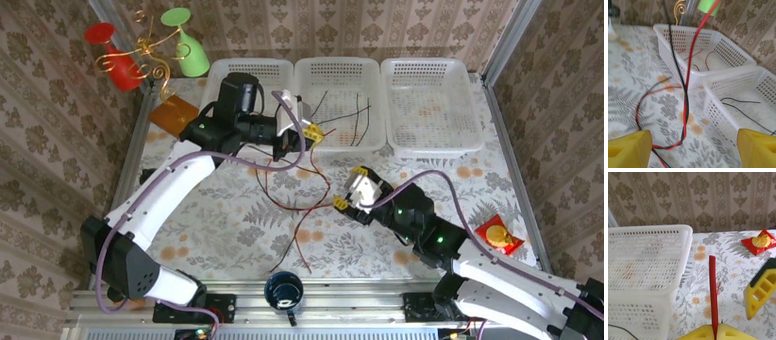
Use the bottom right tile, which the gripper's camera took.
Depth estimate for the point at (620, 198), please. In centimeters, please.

About 74.0 cm.

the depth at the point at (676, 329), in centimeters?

The depth is 43.7 cm.

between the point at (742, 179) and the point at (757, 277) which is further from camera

The farther one is the point at (742, 179).

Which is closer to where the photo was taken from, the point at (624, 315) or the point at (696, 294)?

It looks like the point at (624, 315) is nearer.

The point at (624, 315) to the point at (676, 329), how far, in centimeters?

Straight line: 12.2 cm.

